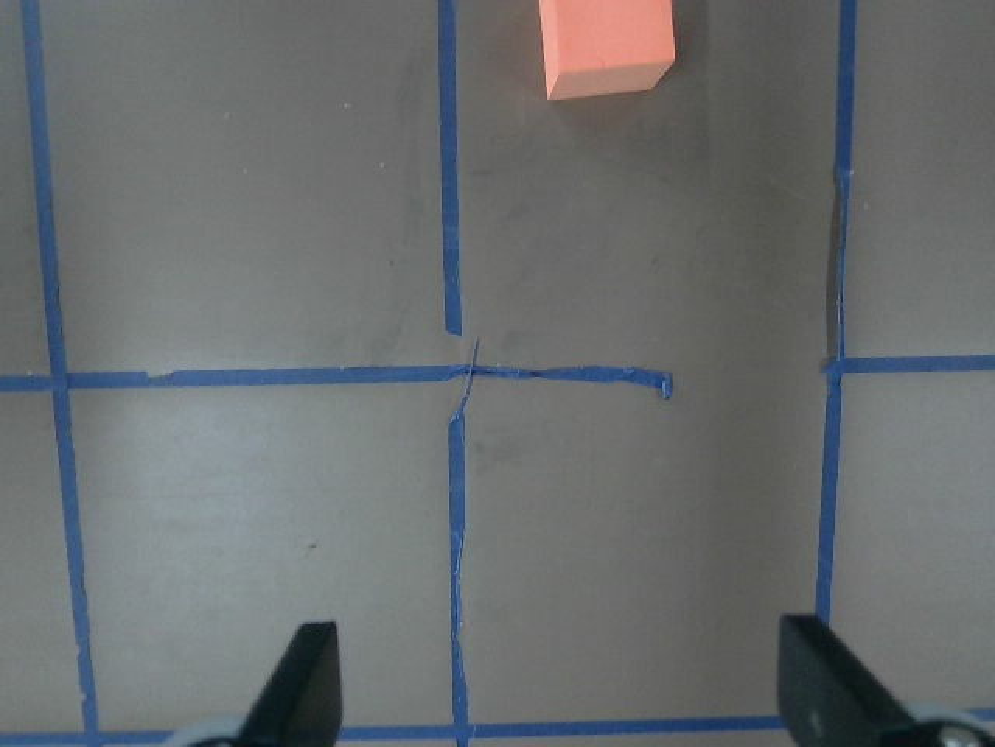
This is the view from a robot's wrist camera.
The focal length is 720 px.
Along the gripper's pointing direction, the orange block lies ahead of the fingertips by 23.0 cm.
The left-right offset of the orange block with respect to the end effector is 3.8 cm to the right.
